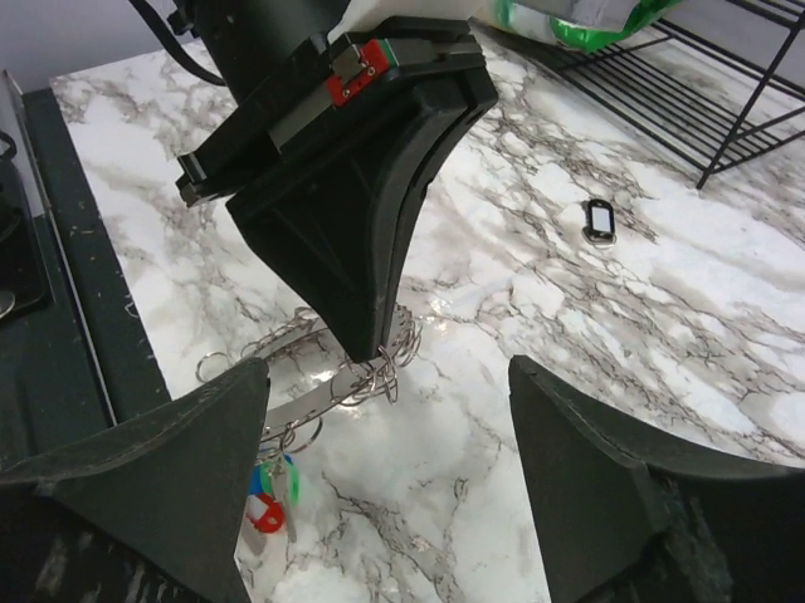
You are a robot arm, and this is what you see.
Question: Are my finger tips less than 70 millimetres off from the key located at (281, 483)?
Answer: no

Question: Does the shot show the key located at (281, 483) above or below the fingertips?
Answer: below

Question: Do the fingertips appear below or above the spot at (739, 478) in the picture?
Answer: above

